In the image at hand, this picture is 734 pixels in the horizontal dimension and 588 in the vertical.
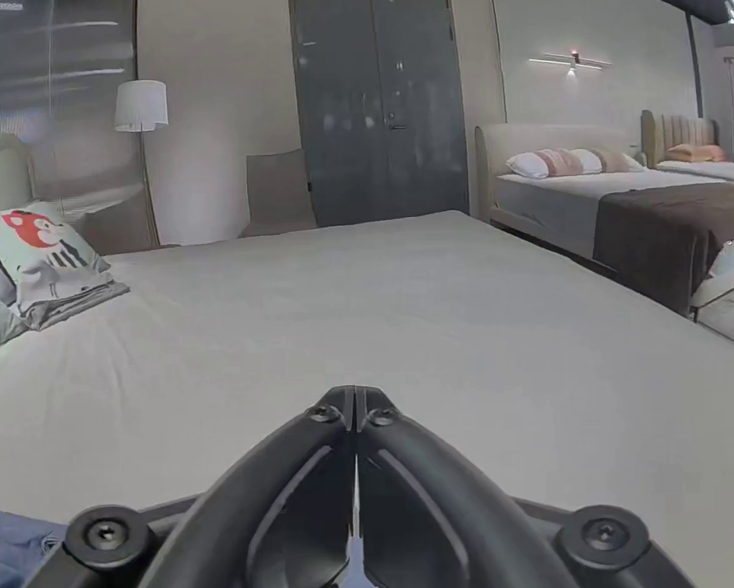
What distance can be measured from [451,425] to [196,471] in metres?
0.286

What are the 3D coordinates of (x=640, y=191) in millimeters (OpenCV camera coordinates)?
(1560, -514, 1573)

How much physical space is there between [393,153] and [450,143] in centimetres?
52.4

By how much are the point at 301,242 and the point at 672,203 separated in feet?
5.594

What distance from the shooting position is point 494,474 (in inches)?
12.24

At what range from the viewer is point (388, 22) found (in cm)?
238.2

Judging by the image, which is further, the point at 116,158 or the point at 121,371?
the point at 116,158

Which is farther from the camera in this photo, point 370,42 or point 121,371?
point 370,42

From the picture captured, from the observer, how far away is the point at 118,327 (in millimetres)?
663

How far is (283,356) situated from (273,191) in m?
1.709

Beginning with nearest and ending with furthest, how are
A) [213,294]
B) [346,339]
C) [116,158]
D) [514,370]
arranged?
[514,370]
[346,339]
[213,294]
[116,158]

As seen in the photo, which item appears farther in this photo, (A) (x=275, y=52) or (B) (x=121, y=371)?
(A) (x=275, y=52)

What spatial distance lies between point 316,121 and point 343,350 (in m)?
2.579

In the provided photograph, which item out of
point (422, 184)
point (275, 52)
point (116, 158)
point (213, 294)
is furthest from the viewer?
point (422, 184)

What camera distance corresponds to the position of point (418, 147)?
9.347 feet

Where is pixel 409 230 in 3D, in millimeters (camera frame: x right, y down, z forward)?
(151, -222, 1240)

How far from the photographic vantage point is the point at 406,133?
2.786m

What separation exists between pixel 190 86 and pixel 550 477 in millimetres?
3195

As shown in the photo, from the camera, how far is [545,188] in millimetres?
2099

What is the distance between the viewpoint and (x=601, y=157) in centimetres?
256.3

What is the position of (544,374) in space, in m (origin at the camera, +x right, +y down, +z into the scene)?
(0.238, 0.115, 0.441)

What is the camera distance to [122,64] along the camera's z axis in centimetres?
195.6

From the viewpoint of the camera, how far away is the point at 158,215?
266.0 cm
